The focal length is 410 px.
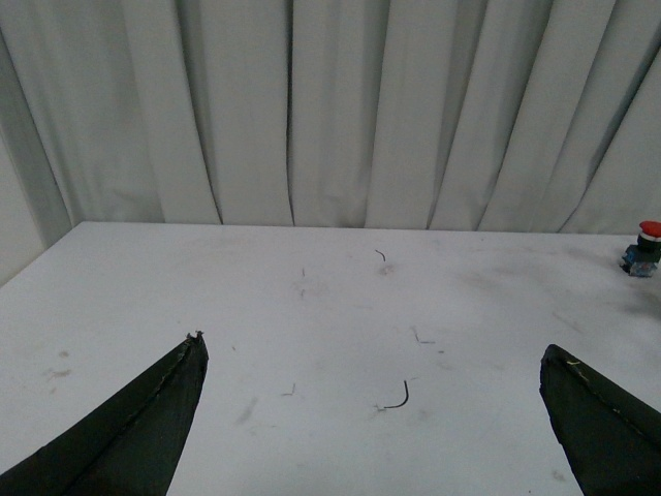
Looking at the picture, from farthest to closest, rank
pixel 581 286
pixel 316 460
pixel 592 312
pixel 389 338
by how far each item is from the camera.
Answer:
1. pixel 581 286
2. pixel 592 312
3. pixel 389 338
4. pixel 316 460

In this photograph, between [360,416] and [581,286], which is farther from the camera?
[581,286]

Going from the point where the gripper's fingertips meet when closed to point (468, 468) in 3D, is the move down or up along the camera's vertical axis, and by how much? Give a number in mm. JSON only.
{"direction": "down", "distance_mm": 159}

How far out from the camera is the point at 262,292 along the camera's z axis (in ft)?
1.787

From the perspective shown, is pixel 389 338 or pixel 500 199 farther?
pixel 500 199

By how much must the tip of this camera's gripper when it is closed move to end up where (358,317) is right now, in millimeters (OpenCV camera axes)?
(25, 57, 405)

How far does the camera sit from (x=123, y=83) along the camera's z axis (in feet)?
1.845

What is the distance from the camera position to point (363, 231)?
69.2 cm

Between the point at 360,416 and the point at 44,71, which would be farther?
the point at 44,71

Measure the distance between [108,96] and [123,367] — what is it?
38.0 cm

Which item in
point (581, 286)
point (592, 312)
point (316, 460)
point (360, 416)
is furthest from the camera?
point (581, 286)

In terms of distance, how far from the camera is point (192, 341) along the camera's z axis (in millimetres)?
94

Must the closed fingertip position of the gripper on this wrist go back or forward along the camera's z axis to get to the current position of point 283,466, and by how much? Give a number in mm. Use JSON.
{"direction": "forward", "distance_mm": 238}

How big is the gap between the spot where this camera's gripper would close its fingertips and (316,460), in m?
0.288

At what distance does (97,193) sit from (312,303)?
41.4 cm

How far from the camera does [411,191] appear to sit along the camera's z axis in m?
0.648

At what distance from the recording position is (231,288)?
550mm

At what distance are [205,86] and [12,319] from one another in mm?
380

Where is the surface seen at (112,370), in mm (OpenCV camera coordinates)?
(-228, 121, 425)

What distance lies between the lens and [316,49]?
0.527 m

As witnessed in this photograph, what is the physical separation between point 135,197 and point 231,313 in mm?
306

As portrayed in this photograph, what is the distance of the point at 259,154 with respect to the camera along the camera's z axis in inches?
24.08

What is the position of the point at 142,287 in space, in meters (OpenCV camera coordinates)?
(-0.253, 0.045, 0.548)

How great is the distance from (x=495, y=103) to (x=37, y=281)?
67.4cm

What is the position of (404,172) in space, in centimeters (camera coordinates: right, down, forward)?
(11.1, -12.4, 62.5)

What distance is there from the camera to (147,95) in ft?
1.825

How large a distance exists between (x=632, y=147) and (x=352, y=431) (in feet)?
1.895
